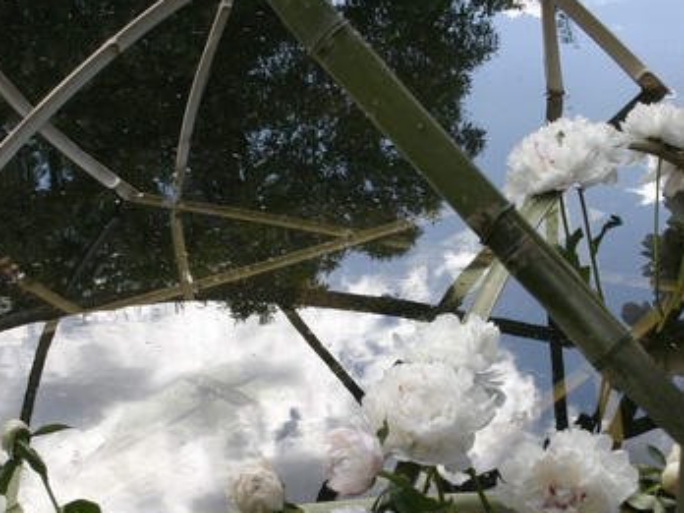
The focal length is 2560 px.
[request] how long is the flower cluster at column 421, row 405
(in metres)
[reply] about 0.23 metres
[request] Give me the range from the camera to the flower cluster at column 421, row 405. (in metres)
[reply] about 2.55 metres
